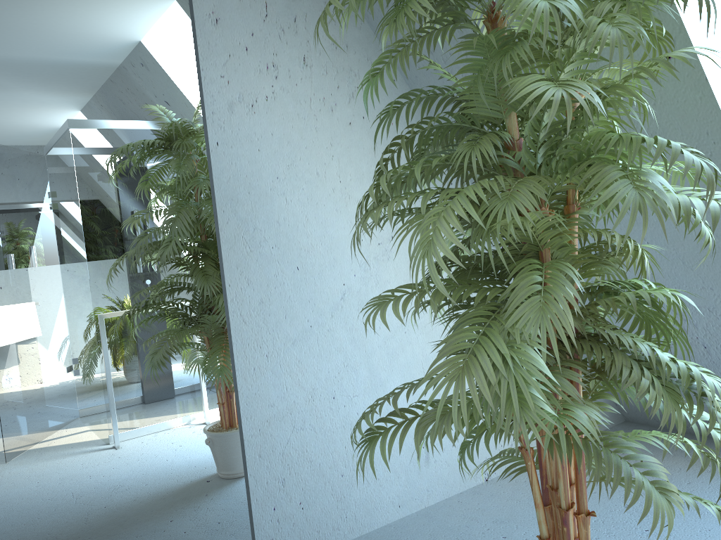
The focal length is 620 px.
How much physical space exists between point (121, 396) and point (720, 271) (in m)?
2.16

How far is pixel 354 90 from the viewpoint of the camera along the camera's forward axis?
2.48 metres

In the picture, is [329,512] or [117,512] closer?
[117,512]

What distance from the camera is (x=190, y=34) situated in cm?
212

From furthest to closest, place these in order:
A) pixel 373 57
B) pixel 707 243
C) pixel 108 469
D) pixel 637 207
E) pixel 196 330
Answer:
pixel 373 57
pixel 196 330
pixel 108 469
pixel 707 243
pixel 637 207

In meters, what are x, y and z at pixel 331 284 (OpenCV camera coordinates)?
(-0.11, 0.06, 2.40)

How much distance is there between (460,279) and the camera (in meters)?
1.43

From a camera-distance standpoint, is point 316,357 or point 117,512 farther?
point 316,357

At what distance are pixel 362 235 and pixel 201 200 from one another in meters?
0.66

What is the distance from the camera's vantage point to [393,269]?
2.57 meters

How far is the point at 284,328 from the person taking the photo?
2.28 meters

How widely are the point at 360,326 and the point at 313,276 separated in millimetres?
290

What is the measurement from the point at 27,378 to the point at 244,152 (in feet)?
3.28

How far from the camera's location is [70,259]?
189 centimetres

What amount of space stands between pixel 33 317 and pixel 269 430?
871mm

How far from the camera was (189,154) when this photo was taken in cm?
211

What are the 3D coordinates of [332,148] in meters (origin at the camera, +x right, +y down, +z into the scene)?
(-0.11, -0.47, 2.42)

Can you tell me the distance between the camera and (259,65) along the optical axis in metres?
2.25

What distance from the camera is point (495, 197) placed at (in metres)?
1.22

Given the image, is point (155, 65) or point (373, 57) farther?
point (373, 57)

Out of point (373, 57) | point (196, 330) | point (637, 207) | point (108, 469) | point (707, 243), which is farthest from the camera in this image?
point (373, 57)

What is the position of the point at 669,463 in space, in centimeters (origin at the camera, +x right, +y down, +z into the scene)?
(140, 88, 283)

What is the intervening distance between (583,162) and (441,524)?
170 centimetres
